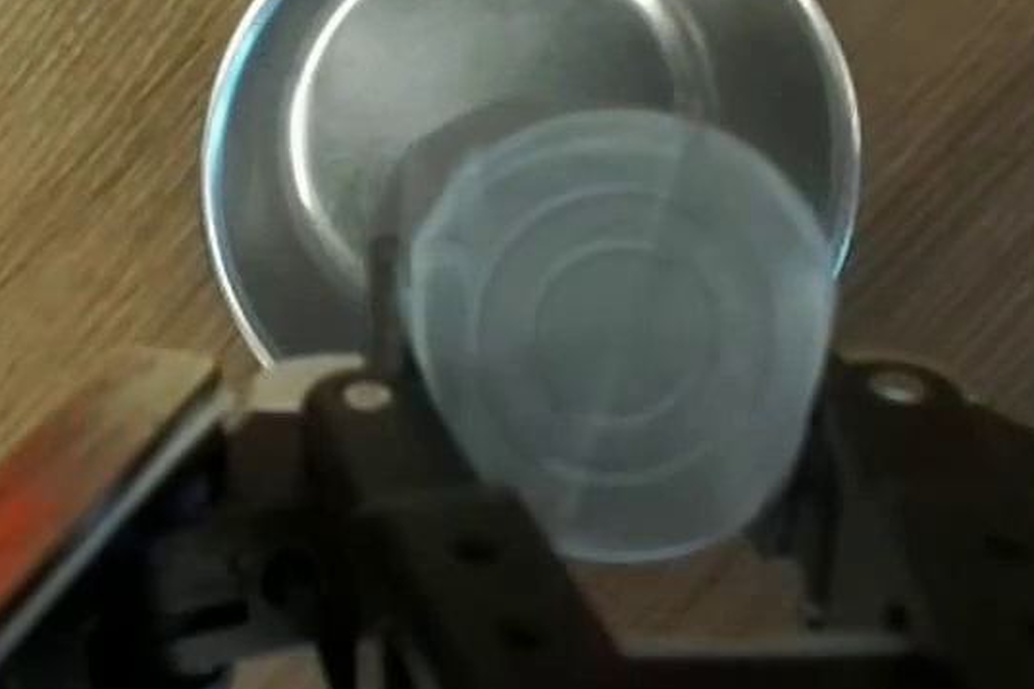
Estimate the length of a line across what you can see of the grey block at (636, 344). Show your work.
True size: about 4.3 cm
Edges: (546, 118), (716, 543)
Apparent size = sqrt((716 - 546)^2 + (543 - 118)^2) = 458 px
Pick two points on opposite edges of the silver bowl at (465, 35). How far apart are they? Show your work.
True size: about 11.2 cm
Edges: (203, 142), (829, 23)
Apparent size = sqrt((829 - 203)^2 + (142 - 23)^2) = 637 px
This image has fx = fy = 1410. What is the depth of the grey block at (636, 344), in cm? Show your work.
Depth = focal length * true size / apparent size = 1410 * 4.3 / 458 = 13.2 cm
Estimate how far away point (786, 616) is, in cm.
33.0
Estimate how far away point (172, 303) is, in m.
0.308
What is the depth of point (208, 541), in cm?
11.6
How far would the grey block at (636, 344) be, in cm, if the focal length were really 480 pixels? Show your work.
Depth = focal length * true size / apparent size = 480 * 4.3 / 458 = 4.5 cm
